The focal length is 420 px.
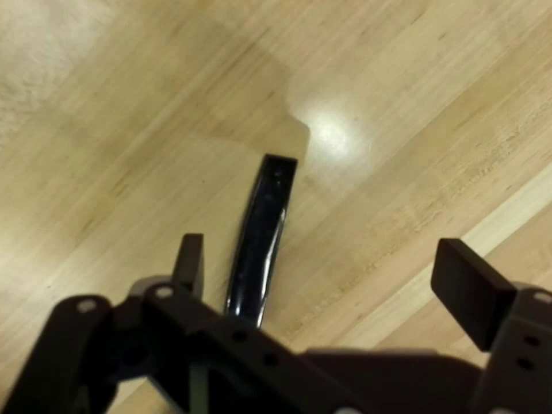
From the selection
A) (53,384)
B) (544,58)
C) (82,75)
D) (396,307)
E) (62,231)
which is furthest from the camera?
(396,307)

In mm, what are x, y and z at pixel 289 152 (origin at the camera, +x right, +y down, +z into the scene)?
(6, -25, 198)

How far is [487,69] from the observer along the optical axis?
0.210m

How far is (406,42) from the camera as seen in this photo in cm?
19.1

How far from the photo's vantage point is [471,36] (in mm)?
199

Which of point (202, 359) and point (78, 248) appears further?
point (78, 248)

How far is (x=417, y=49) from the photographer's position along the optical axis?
19.4 cm

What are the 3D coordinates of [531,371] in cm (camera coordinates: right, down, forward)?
(4.9, 3.2, 8.5)

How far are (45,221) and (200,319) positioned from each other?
0.119 m

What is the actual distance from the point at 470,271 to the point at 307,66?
10.3 cm

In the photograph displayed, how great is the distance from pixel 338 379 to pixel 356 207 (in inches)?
5.77

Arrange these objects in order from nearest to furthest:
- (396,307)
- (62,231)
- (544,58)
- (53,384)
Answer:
(53,384) → (62,231) → (544,58) → (396,307)

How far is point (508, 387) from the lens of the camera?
7.7 cm

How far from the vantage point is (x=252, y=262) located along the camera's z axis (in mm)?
209

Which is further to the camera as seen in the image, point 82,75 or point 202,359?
point 82,75

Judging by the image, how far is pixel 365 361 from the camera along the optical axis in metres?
0.093

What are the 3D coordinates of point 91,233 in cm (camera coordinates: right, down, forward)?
(-8.4, 1.2, 18.6)

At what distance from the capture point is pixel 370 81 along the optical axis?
0.638ft

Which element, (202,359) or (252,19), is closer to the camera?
(202,359)

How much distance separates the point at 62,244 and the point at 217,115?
0.298ft

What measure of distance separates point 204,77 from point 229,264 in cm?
9.5

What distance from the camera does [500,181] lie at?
0.804 feet

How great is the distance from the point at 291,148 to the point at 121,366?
123mm
